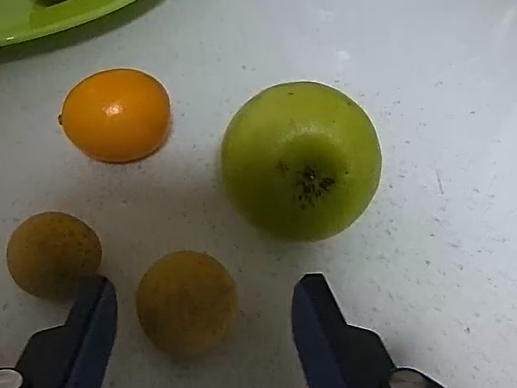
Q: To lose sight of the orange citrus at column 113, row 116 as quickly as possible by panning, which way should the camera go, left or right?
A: right
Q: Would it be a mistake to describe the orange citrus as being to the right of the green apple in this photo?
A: yes
